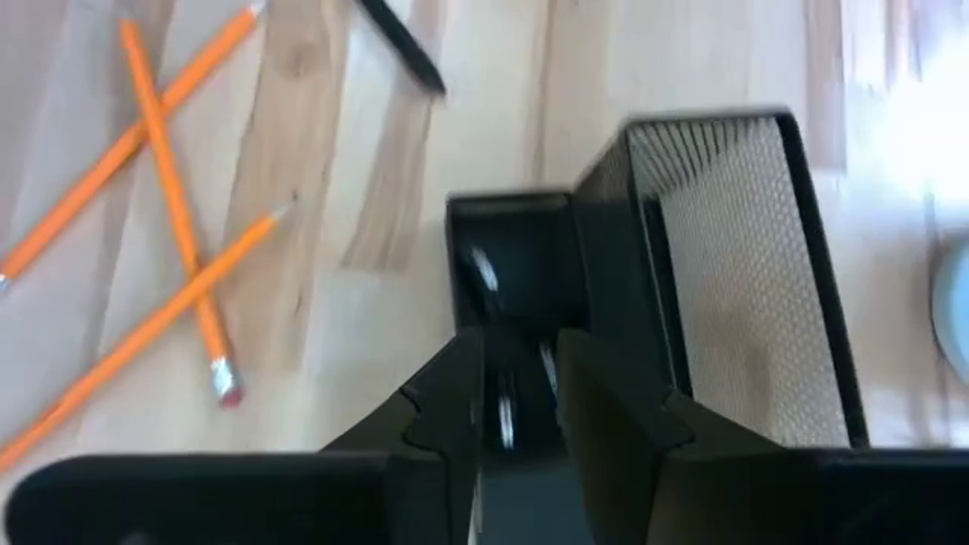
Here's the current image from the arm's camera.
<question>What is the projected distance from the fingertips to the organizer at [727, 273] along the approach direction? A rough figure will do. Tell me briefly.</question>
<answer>8 centimeters along the approach axis.</answer>
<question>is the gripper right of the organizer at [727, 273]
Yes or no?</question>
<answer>No.</answer>
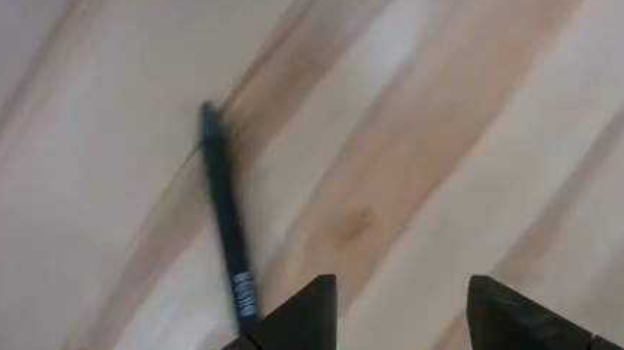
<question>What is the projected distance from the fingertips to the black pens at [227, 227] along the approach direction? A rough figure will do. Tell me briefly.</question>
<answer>6 centimeters along the approach axis.</answer>
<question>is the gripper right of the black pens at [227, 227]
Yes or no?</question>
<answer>Yes.</answer>
